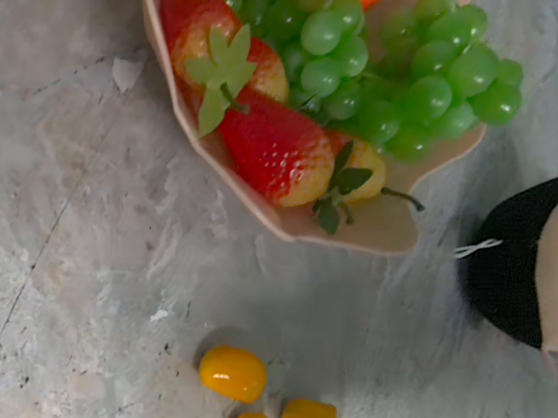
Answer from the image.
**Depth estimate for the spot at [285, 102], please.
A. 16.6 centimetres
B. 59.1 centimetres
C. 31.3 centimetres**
C.

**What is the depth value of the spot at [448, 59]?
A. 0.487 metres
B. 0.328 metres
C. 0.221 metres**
B.

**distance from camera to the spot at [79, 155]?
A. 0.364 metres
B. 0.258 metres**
B.

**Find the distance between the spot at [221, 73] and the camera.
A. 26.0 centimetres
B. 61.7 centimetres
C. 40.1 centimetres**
A.

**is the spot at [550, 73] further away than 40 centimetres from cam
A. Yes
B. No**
A.

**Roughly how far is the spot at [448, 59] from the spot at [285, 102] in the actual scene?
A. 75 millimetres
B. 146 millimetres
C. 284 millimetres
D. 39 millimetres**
A.

